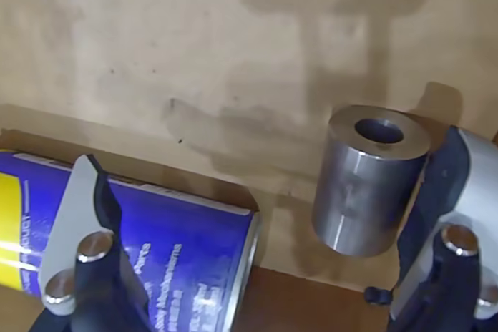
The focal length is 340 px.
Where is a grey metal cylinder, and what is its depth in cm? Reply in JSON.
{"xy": [375, 153], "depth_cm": 10.2}
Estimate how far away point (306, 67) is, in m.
0.140
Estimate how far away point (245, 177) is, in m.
0.177
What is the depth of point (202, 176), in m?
0.181
